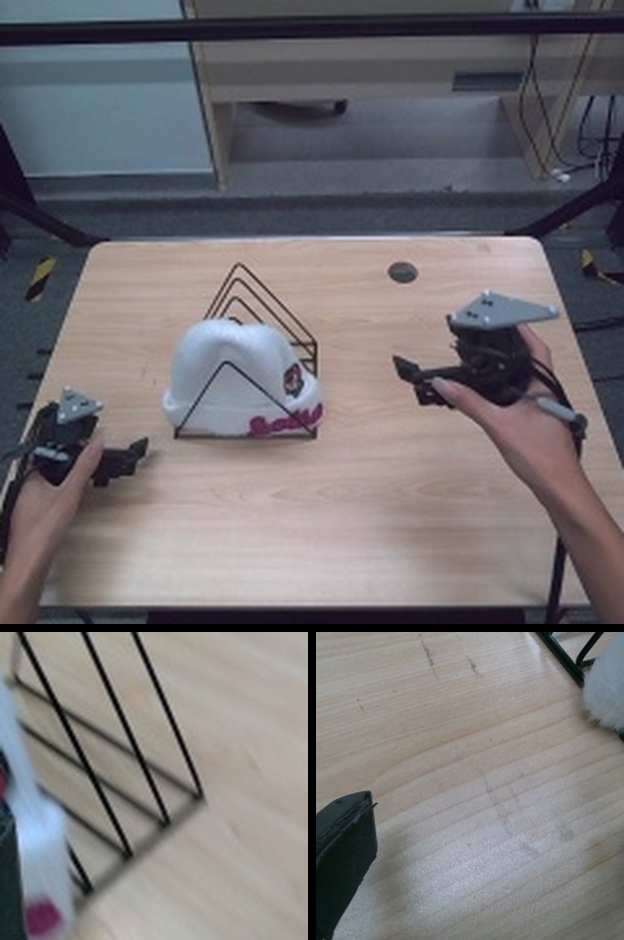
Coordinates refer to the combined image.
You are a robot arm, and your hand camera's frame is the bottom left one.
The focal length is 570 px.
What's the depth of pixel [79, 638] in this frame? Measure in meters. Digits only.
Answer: 0.490
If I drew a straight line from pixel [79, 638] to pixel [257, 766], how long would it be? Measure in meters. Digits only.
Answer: 0.206
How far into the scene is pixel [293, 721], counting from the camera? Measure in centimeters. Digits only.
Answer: 40.6
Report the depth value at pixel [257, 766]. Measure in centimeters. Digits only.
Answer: 37.7
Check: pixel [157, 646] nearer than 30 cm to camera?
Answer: No
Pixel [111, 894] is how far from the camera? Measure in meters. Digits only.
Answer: 0.312
